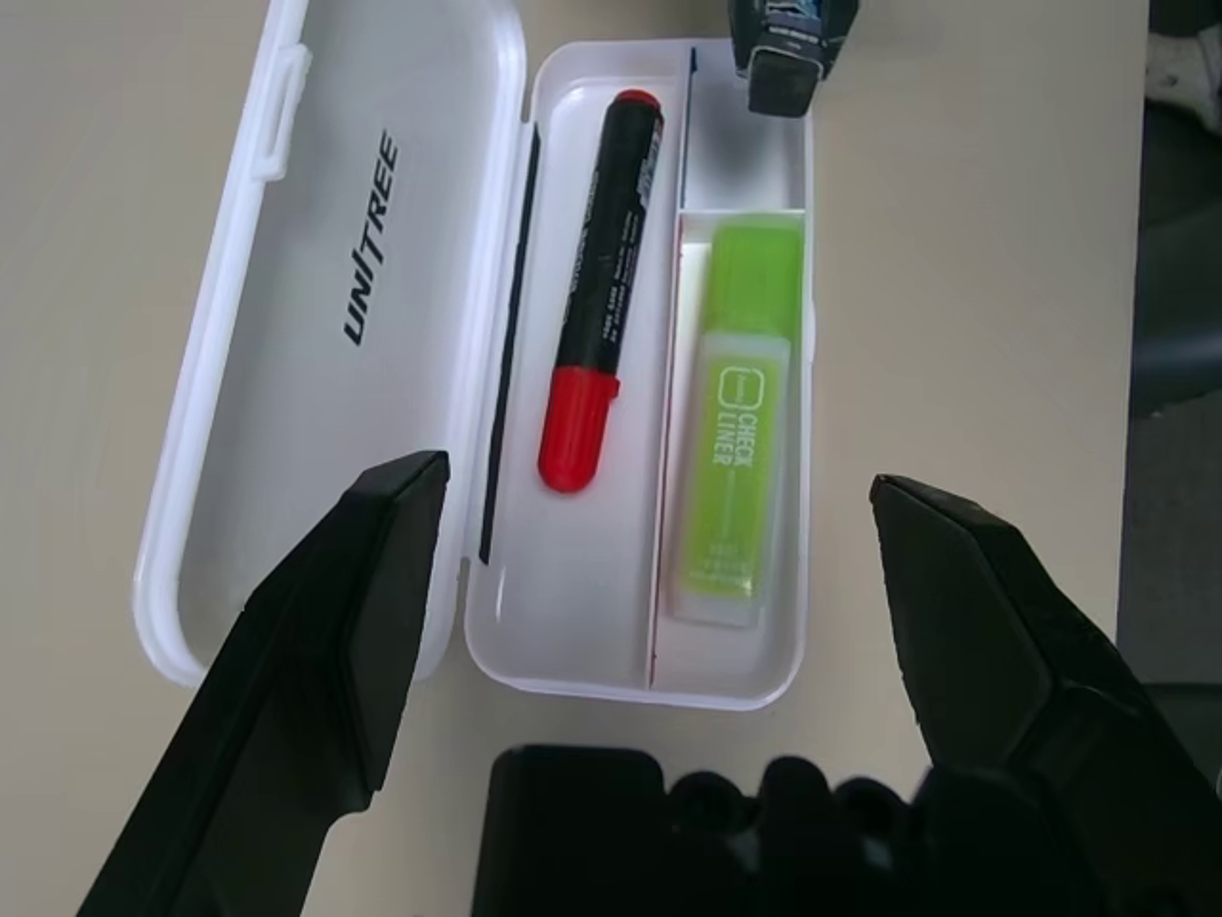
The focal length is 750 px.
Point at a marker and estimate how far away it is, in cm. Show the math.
Position in the image: (583, 381)
Edge pixels: (571, 285), (630, 296)
Size in pixels = sqrt((630 - 571)^2 + (296 - 285)^2) = 60 px
Physical size ≈ 1.7 cm
Distance from the camera = focal length * physical size / size in pixels = 750 * 1.7 / 60 = 21.2 cm
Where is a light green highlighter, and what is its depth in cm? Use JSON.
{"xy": [722, 577], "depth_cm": 18.8}
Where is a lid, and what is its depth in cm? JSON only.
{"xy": [337, 358], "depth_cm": 16.3}
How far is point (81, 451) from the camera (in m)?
0.23
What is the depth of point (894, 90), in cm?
23.0
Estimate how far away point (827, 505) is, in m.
0.20
